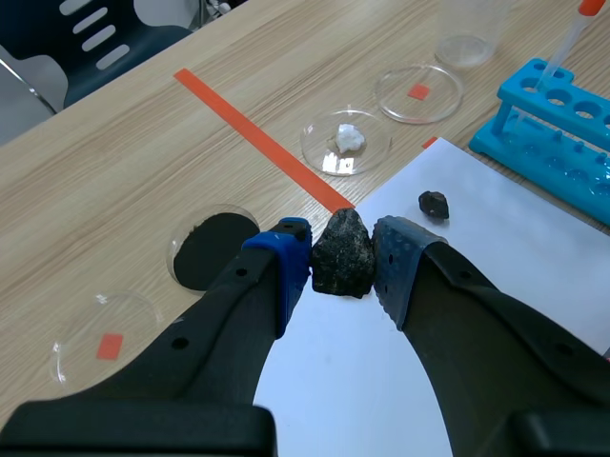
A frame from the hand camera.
Question: If you measured straight from pixel 335,251 to pixel 295,370 with a ruler, what would you get? Measure in metres. Tell me briefly.
Answer: Somewhere around 0.170 m.

Question: At which pixel can you see a small red square, and how far away, in metres? Not visible? Then just say "absent".
Answer: 110,347, 0.310 m

Question: Compute the depth of pixel 156,347 in camera coordinates. Measure in metres. Tell me briefly.
Answer: Roughly 0.074 m from the viewpoint.

